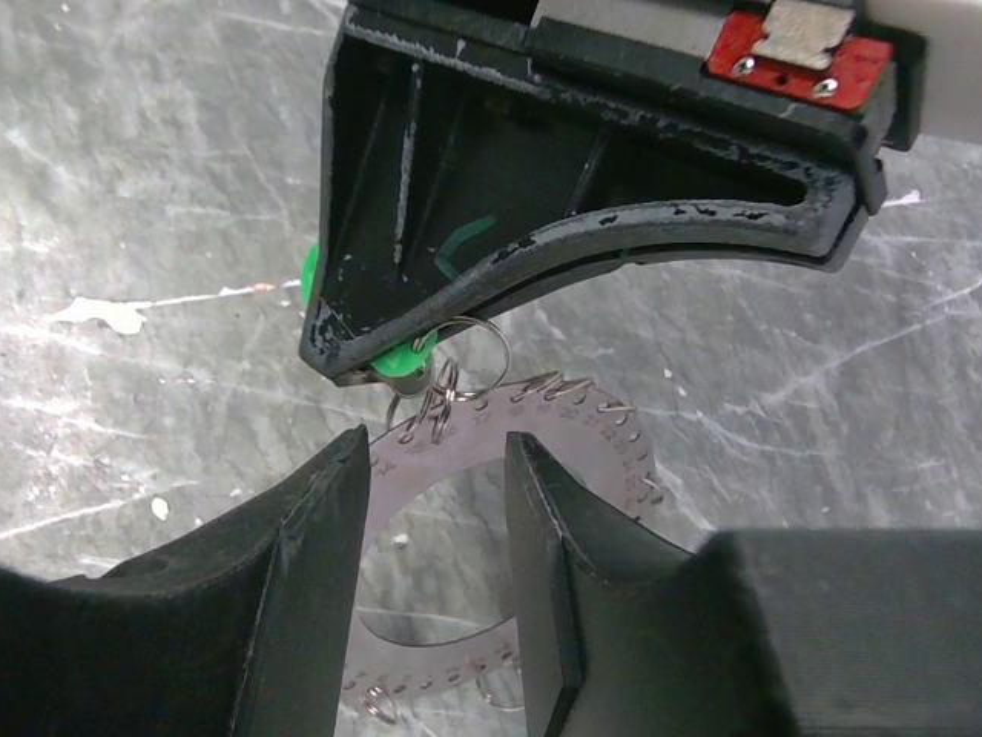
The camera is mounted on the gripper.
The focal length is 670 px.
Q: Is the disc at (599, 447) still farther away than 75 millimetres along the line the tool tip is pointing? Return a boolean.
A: false
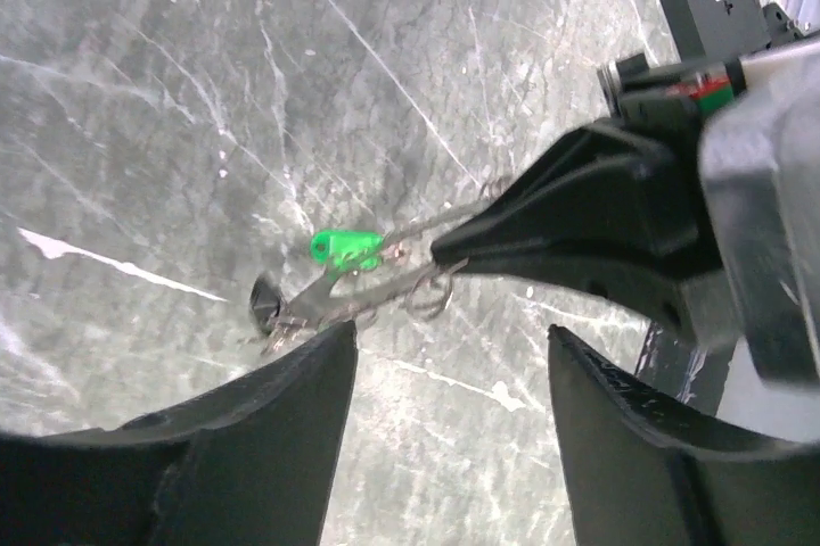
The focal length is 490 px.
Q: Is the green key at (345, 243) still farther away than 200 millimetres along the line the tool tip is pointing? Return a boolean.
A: false
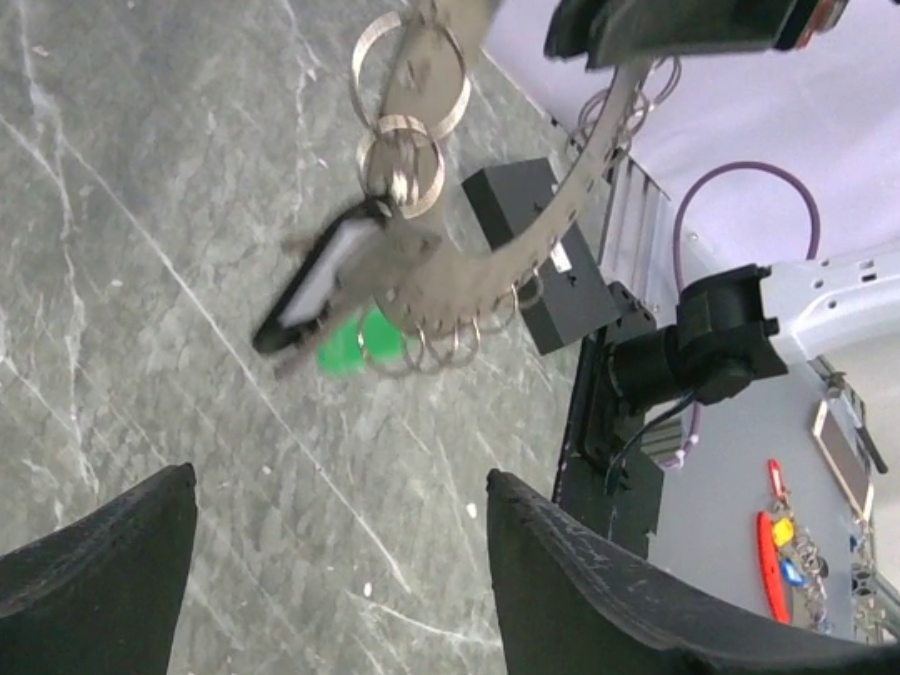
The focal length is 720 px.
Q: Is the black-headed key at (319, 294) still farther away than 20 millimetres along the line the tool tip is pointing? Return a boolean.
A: true
